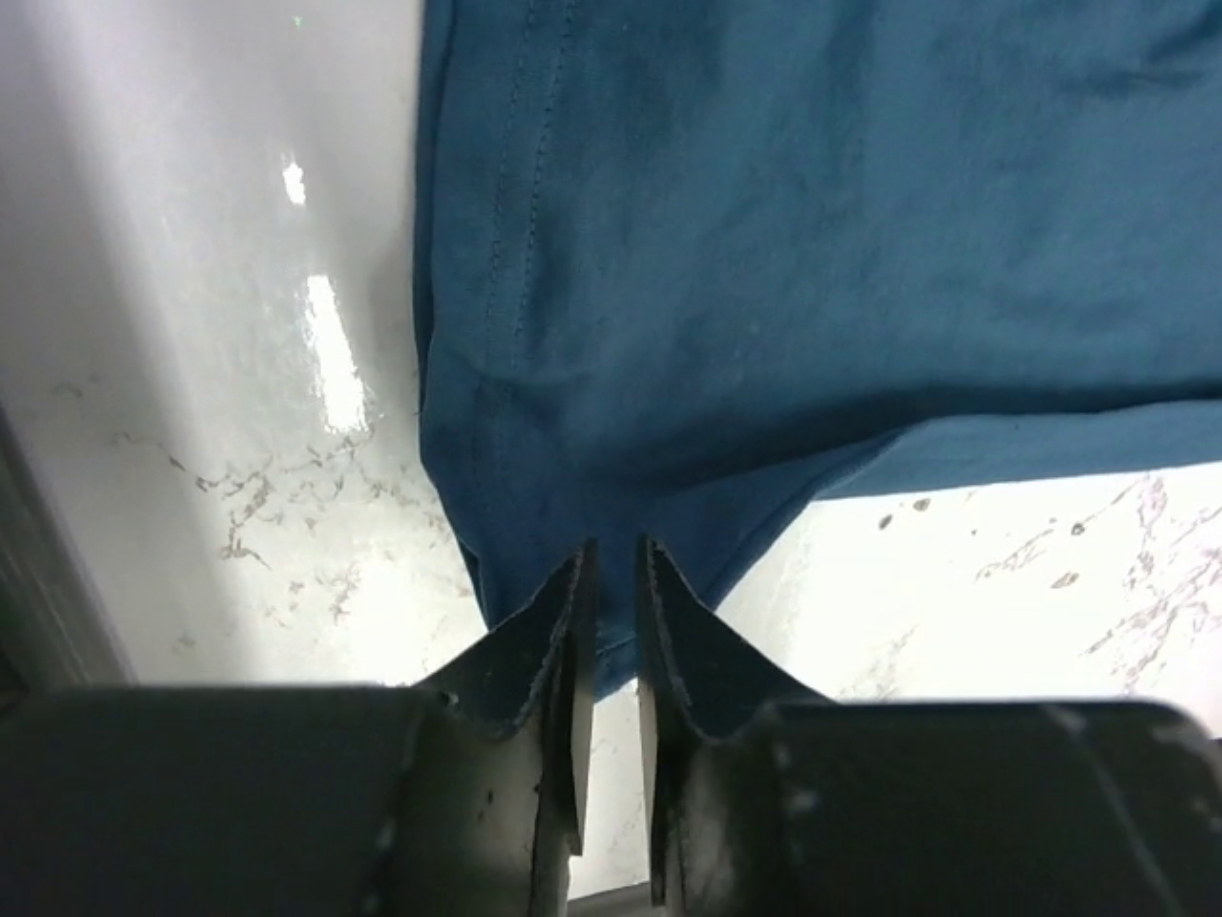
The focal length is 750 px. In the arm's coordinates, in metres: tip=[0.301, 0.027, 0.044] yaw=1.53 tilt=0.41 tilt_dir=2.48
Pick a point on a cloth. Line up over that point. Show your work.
Cloth: at (760, 256)
Where the gripper would land: (580, 468)
Error right in the picture: about 0.042 m
Error up in the picture: about 0.047 m
Picture right, in the arm's axes = (cos(yaw), sin(yaw)) = (cos(1.53), sin(1.53)) = (0.041, 0.999)
Picture up, in the arm's axes = (-sin(yaw), cos(yaw)) = (-0.999, 0.041)
Move = error right * picture right + error up * picture up = 0.042 * (0.041, 0.999) + 0.047 * (-0.999, 0.041) = (-0.045, 0.044) m
Target = tip + move = (0.301, 0.027) + (-0.045, 0.044) = (0.256, 0.071) m
Length of the move = sqrt((-0.045)^2 + 0.044^2) = 0.063 m
Lined up already (within 0.02 m)? 0.063 >= 0.02, so no
